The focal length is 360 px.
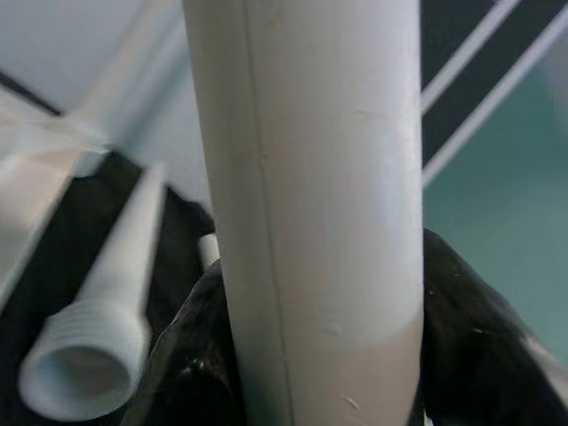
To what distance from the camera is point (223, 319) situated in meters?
0.06

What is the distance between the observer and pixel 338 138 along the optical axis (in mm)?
51

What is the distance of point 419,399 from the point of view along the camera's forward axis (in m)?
0.06

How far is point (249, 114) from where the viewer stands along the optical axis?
53 millimetres

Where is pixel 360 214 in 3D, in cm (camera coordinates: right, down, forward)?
(1.1, 0.1, 5.3)

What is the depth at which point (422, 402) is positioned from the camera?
62 mm

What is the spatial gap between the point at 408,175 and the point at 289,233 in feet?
0.07

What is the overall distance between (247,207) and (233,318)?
0.064 ft

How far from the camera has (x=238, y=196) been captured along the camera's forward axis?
0.06 meters

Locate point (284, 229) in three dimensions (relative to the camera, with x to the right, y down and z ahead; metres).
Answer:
(0.000, 0.003, 0.053)

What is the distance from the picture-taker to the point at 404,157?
57 millimetres

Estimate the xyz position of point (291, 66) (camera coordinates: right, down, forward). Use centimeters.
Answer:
(0.1, -2.0, 5.1)

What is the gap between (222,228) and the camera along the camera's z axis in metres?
0.06

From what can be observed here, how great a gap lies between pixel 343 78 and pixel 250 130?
15mm

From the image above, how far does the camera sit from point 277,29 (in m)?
0.05

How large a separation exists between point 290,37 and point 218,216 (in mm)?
30

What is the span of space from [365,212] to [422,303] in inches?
0.80
